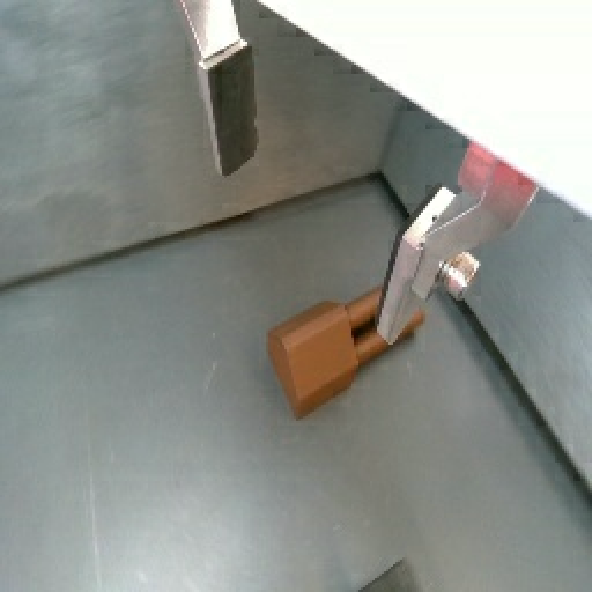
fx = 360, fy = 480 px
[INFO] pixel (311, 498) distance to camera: 19 cm
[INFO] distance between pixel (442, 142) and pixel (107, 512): 29 cm
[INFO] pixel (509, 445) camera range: 21 cm
